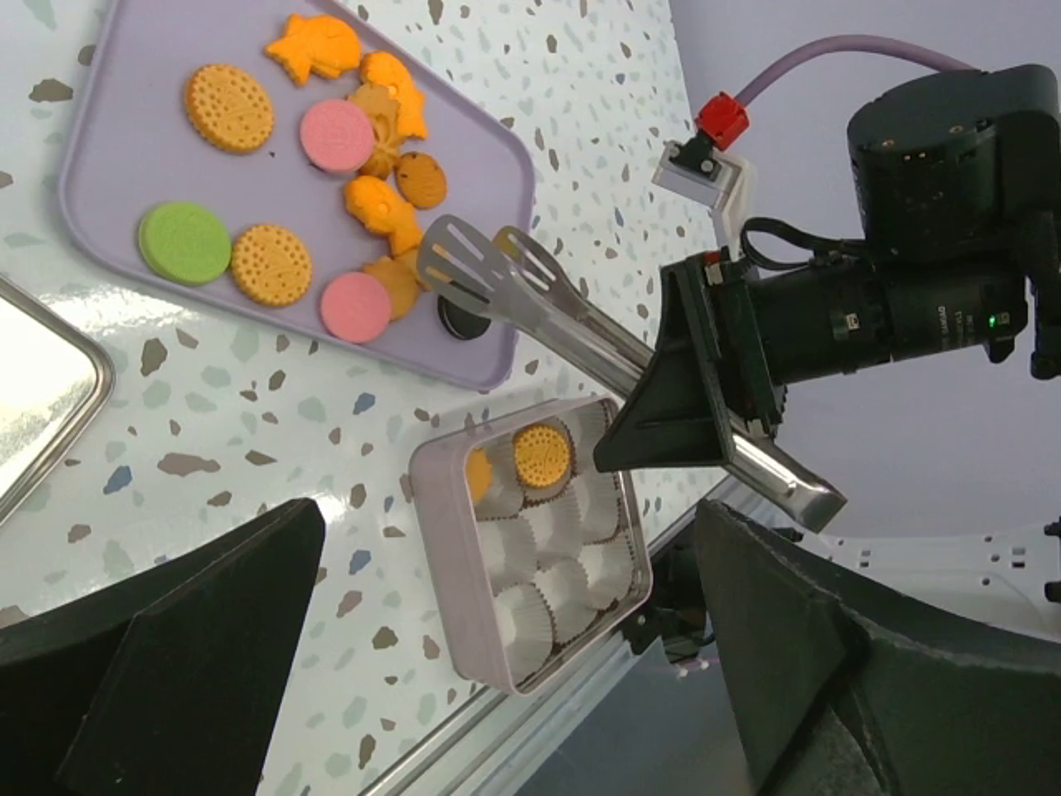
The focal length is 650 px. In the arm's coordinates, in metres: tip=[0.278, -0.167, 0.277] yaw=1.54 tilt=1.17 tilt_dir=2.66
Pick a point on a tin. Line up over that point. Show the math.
Tin: pixel (435, 548)
Going straight down, the gripper lands at: (150, 496)
Gap right in the picture ~ 0.179 m
Gap up in the picture ~ -0.036 m
Picture right, in the arm's axes = (cos(yaw), sin(yaw)) = (cos(1.54), sin(1.54)) = (0.031, 1.000)
Picture up, in the arm's axes = (-sin(yaw), cos(yaw)) = (-1.000, 0.031)
Move = gap right * picture right + gap up * picture up = 0.179 * (0.031, 1.000) + (-0.036) * (-1.000, 0.031) = (0.042, 0.178) m
Target = tip + move = (0.278, -0.167) + (0.042, 0.178) = (0.320, 0.011) m
Distance to move = sqrt(0.042**2 + 0.178**2) = 0.183 m
Already lined up (within 0.02 m)? 0.183 >= 0.02, so no
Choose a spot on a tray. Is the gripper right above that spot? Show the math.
Tray: pixel (103, 166)
Going straight down, the gripper lands at: (150, 496)
Gap right in the picture ~ -0.035 m
Gap up in the picture ~ 0.165 m
Picture right, in the arm's axes = (cos(yaw), sin(yaw)) = (cos(1.54), sin(1.54)) = (0.031, 1.000)
Picture up, in the arm's axes = (-sin(yaw), cos(yaw)) = (-1.000, 0.031)
Move = gap right * picture right + gap up * picture up = -0.035 * (0.031, 1.000) + 0.165 * (-1.000, 0.031) = (-0.166, -0.030) m
Target = tip + move = (0.278, -0.167) + (-0.166, -0.030) = (0.112, -0.197) m
Distance to move = sqrt((-0.166)**2 + (-0.030)**2) = 0.169 m
Lined up (within 0.02 m)? 0.169 >= 0.02, so no
